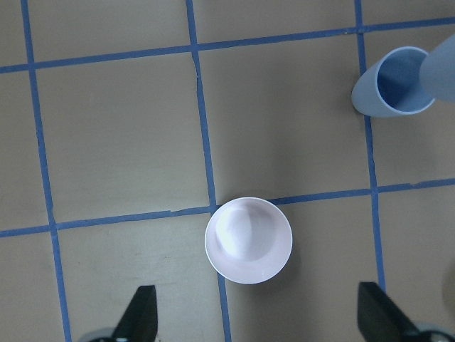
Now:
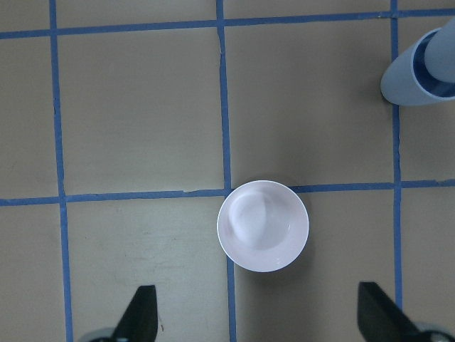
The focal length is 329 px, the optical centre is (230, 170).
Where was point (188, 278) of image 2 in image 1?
[181, 294]
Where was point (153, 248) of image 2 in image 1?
[146, 268]
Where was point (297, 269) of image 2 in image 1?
[285, 277]
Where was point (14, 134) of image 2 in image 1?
[1, 167]
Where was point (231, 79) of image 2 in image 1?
[209, 100]
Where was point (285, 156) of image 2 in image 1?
[266, 171]
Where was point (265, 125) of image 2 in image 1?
[245, 143]
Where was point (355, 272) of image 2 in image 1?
[340, 276]
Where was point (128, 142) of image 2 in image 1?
[113, 167]
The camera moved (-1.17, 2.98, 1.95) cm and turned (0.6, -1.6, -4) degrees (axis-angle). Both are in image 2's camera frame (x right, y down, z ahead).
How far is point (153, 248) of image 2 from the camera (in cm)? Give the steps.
Match in image 1: (146, 268)
Lens distortion: small
With the camera's turn undone = (146, 268) rotated by (-0.6, 1.6, 4) degrees = (149, 265)
Parallax in y = 265 − 248 = 17 px
Pixels from centre = 265 − 170 = 95 px
Depth = (focal length × move down − pixels from centre × move ahead) / parallax = (329 × 2.98 − 95 × 1.95) / 17 = (980.42 − 185.25) / 17 = 795.17 / 17 = 46.8 cm
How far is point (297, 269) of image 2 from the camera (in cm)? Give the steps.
Match in image 1: (285, 277)
Lens distortion: small
With the camera's turn undone = (285, 277) rotated by (-0.6, 1.6, 4) degrees = (287, 285)
Parallax in y = 285 − 269 = 16 px
Pixels from centre = 285 − 170 = 115 px
Depth = (focal length × move down − pixels from centre × move ahead) / parallax = (329 × 2.98 − 115 × 1.95) / 16 = (980.42 − 224.25) / 16 = 756.17 / 16 = 47.3 cm
